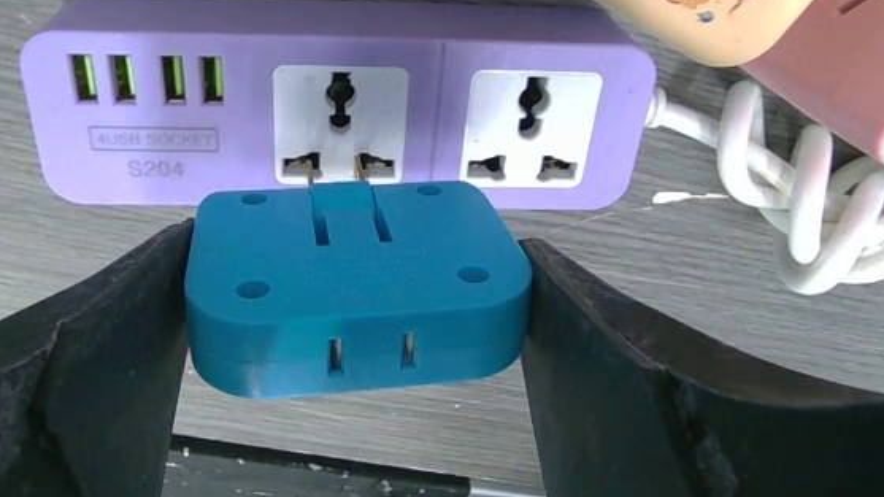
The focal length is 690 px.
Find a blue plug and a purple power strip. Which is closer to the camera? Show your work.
Blue plug: pixel (359, 280), depth ≈ 12.4 cm
Purple power strip: pixel (145, 150), depth ≈ 17.8 cm
Depths: 12.4 < 17.8
Closer: blue plug
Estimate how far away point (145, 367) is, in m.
0.115
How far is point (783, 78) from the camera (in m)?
0.145
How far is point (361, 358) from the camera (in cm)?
11.9
